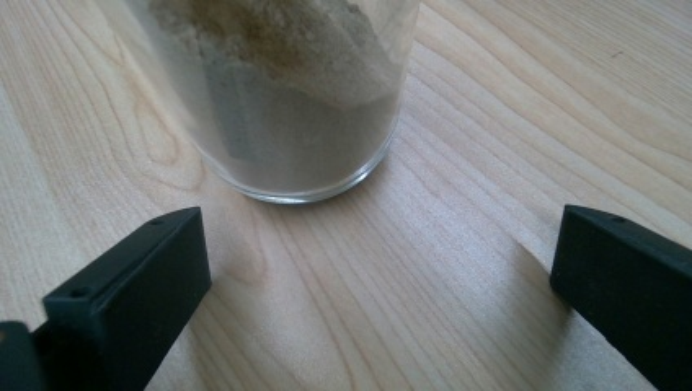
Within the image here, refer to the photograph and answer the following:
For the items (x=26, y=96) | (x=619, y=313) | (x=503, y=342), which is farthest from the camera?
(x=26, y=96)

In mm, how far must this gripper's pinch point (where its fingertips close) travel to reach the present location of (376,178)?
38

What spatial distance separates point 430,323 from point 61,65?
21.1 cm

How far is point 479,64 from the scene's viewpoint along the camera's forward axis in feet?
0.586

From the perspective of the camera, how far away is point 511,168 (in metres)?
0.150

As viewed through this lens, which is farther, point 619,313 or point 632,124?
point 632,124

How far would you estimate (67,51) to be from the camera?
18.2 centimetres

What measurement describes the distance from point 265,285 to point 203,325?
0.024 m

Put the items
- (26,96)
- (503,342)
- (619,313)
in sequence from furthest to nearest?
1. (26,96)
2. (503,342)
3. (619,313)

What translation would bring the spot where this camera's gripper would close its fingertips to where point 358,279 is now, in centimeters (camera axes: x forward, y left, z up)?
(1.6, 0.4, -2.4)

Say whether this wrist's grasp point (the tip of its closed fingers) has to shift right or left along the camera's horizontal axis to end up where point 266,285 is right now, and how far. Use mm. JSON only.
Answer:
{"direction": "left", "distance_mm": 37}

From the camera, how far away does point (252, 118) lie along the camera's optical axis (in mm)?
91

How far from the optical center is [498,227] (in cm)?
13.8

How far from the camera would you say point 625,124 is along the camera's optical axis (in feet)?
0.527

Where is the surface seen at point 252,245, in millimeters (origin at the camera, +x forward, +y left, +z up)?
(134, 35, -19)

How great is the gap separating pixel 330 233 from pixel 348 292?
2.3 cm

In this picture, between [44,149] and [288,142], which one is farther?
[44,149]

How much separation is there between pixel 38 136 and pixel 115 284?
14.4 centimetres

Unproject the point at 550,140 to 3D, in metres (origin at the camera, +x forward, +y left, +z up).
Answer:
(0.157, -0.091, 0.024)

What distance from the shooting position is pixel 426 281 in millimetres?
128

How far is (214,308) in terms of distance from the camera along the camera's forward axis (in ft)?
0.405

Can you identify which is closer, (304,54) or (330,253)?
(304,54)

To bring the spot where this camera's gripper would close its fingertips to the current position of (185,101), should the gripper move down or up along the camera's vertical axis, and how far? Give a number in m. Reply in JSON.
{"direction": "up", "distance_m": 0.031}

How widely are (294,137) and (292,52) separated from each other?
26mm

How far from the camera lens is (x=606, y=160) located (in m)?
0.152

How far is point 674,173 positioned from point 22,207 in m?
0.269

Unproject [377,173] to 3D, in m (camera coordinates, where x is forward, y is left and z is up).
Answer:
(0.149, -0.014, 0.009)
